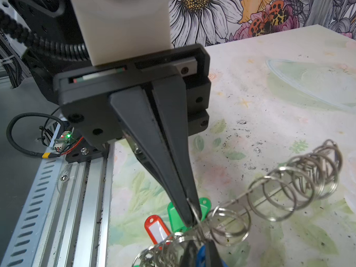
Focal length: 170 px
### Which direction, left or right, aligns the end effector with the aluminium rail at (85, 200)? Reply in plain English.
Relative to the end effector, the aluminium rail at (85, 200) falls on the left.

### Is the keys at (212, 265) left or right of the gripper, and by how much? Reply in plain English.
The arm's lateral step to align the jaws with the keys at (212, 265) is 0.6 cm right.

